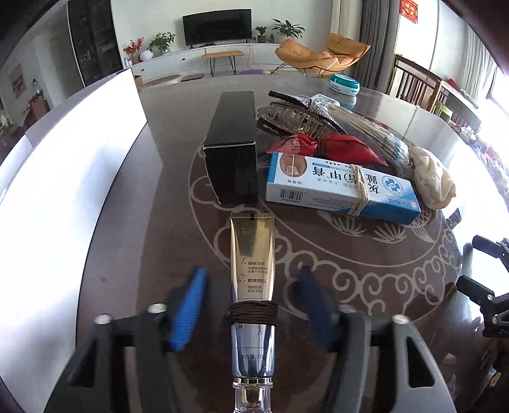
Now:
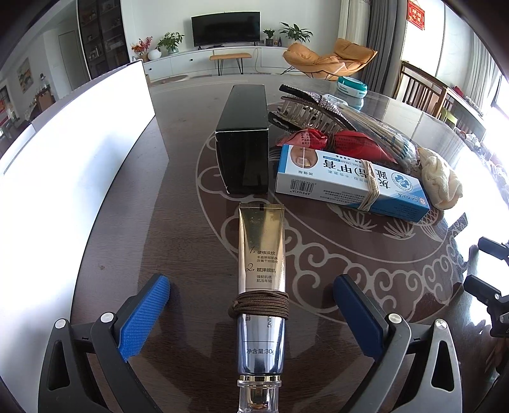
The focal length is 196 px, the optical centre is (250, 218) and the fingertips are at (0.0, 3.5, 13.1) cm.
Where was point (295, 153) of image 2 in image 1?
[284, 161]
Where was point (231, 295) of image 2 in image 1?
[225, 304]
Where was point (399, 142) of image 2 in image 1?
[391, 143]
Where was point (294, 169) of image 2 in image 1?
[283, 178]
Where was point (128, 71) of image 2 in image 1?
[119, 79]
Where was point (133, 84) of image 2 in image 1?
[124, 93]
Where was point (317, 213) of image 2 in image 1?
[307, 220]
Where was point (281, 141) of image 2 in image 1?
[271, 147]
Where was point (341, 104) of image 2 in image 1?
[332, 105]
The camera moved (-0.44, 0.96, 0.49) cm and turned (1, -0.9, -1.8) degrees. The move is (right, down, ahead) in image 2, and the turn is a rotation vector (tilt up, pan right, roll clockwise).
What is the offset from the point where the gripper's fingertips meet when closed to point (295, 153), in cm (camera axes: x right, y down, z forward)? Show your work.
In image 1: (284, 161)
Lens distortion: too large to triangulate
Estimated depth ≈ 14.9 cm
Right of the camera ≈ 3.7 cm
Down from the camera ≈ -5.3 cm
From the fingertips = (right, down, depth) - fingertips = (3.7, -5.3, 14.9) - (0.0, 3.5, 13.1) = (3.7, -8.8, 1.8) cm
Is that point where the fingertips would close? no
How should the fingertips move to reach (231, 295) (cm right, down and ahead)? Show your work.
In image 1: (225, 304)
Lens distortion: too large to triangulate
Estimated depth ≈ 11.0 cm
Right of the camera ≈ -1.1 cm
Down from the camera ≈ 4.6 cm
From the fingertips = (right, down, depth) - fingertips = (-1.1, 4.6, 11.0) - (0.0, 3.5, 13.1) = (-1.1, 1.1, -2.1) cm
Is that point where the fingertips would close? yes
